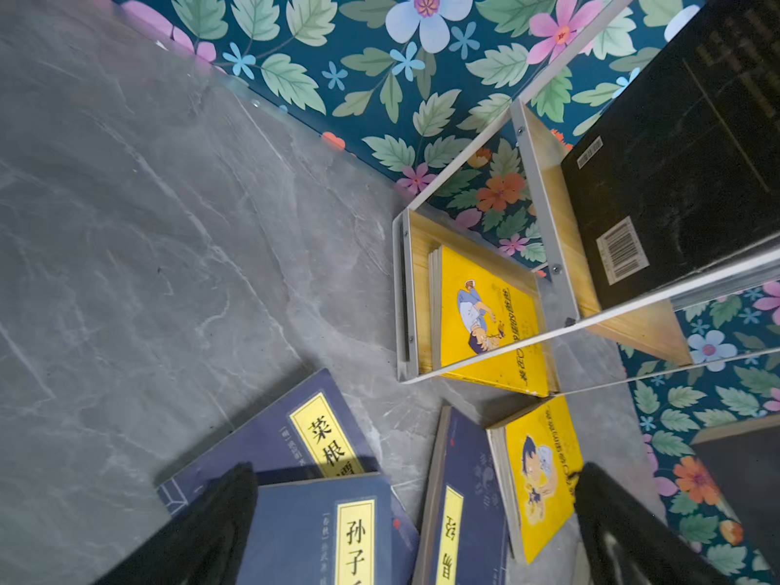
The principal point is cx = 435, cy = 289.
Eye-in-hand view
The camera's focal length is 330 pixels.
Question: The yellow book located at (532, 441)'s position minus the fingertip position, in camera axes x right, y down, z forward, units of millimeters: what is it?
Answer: (154, 132, 344)

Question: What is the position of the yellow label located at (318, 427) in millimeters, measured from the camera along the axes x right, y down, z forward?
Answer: (-83, 102, 272)

